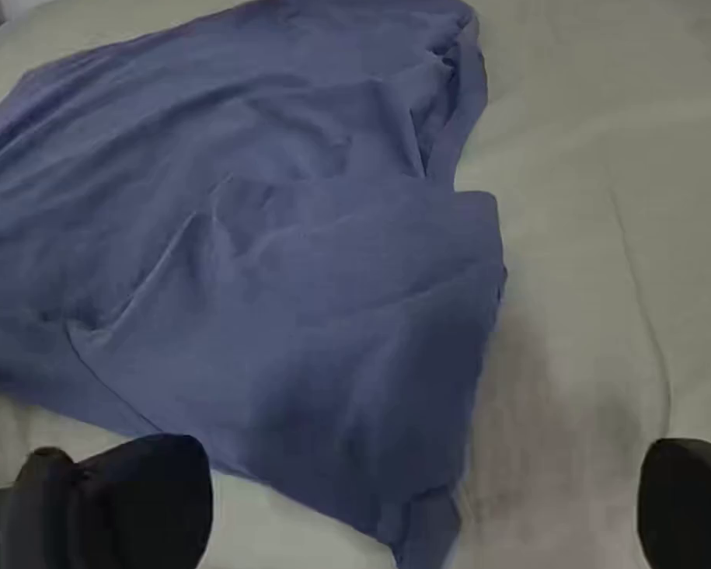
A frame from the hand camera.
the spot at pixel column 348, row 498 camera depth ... 161 millimetres
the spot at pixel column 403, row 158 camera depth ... 256 millimetres
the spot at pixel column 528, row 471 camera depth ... 162 millimetres
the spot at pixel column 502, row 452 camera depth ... 169 millimetres
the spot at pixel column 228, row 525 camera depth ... 172 millimetres
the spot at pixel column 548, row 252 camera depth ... 217 millimetres
